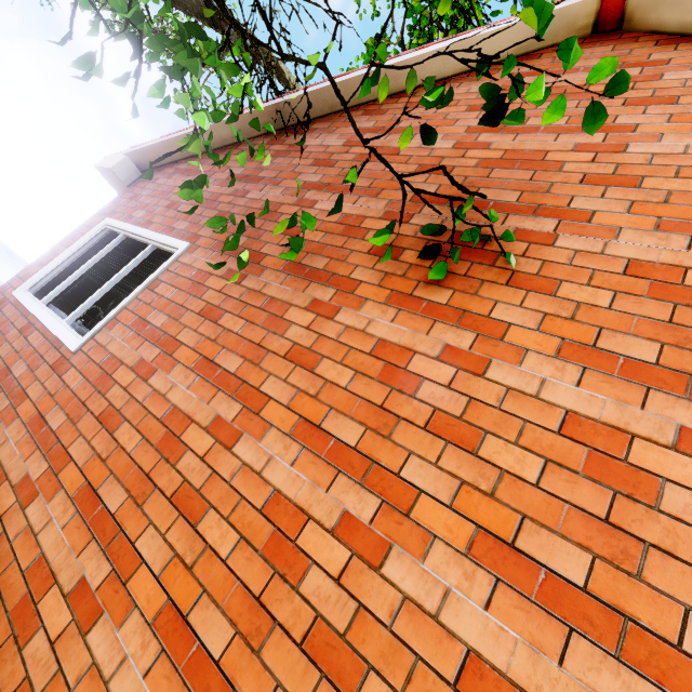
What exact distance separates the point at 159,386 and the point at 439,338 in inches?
75.0

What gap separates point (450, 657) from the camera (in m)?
1.19

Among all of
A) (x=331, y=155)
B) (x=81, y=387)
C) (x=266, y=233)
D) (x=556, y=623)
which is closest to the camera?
(x=556, y=623)

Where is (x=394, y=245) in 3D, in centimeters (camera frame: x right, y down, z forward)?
(35, -73, 252)

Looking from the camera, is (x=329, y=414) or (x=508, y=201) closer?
(x=329, y=414)

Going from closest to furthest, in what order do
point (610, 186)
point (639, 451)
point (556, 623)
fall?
1. point (556, 623)
2. point (639, 451)
3. point (610, 186)

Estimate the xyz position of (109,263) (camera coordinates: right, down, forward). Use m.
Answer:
(-2.73, -0.96, 4.00)

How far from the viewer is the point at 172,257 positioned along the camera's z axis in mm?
3342

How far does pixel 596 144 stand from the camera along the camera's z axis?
249 cm

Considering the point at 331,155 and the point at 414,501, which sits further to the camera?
the point at 331,155

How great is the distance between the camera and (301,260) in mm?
2756

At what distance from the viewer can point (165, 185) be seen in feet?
15.0

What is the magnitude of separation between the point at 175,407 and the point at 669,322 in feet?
9.00

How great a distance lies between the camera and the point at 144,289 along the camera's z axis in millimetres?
3211

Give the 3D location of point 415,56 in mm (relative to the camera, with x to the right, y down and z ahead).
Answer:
(755, -3132, 3746)

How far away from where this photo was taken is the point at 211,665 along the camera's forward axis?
1385 mm

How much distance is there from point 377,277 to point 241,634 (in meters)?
2.02

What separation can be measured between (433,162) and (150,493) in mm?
3210

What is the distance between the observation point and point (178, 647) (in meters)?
1.46

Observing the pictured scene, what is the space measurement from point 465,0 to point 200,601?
335 inches

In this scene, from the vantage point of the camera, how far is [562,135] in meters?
2.67

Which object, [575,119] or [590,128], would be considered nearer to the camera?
[590,128]

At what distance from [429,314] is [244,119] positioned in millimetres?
4018
